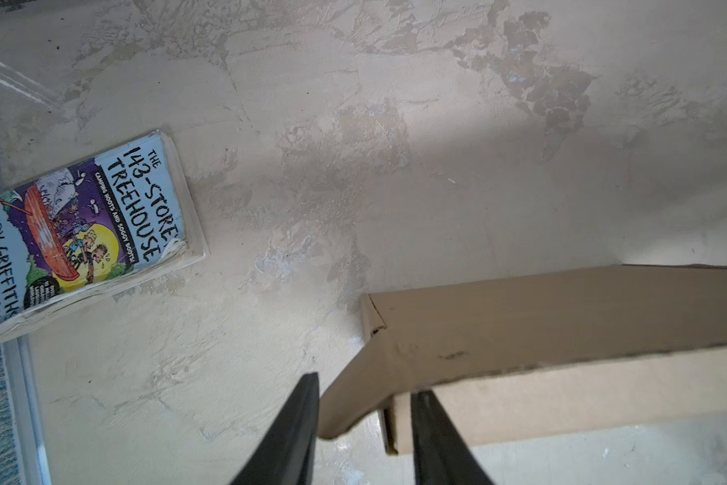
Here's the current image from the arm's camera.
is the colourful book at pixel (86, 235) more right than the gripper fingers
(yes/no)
No.
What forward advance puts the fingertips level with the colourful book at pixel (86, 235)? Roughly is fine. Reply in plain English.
Ignoring sideways offset, the colourful book at pixel (86, 235) is ahead of the fingertips along the gripper's axis by 0.17 m.
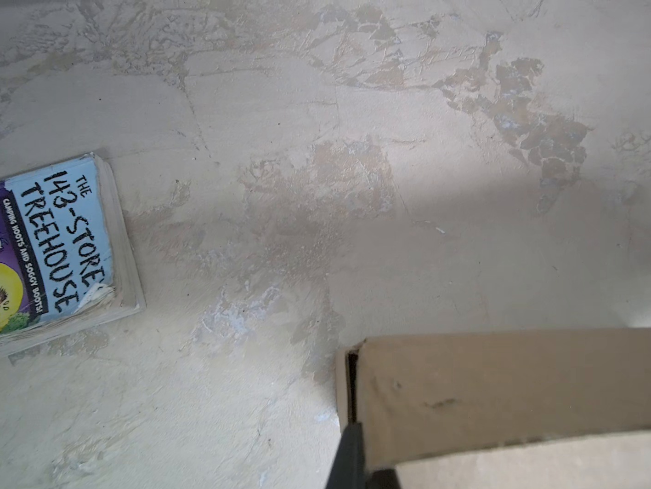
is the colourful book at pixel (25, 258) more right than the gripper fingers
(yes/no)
No.
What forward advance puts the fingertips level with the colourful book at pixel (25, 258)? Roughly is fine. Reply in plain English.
Ignoring sideways offset, the colourful book at pixel (25, 258) is ahead of the fingertips along the gripper's axis by 0.15 m.
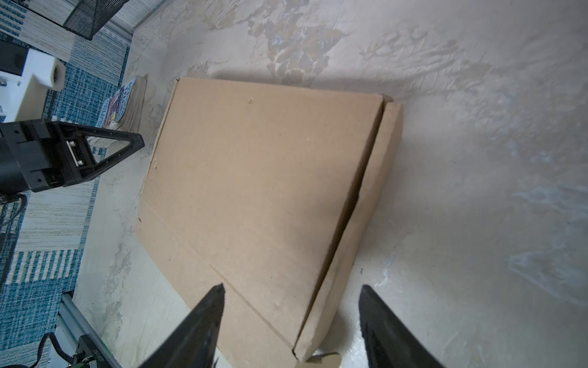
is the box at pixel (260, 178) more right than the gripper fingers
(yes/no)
No.
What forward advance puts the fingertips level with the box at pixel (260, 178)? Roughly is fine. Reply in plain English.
Ignoring sideways offset, the box at pixel (260, 178) is ahead of the fingertips along the gripper's axis by 0.09 m.
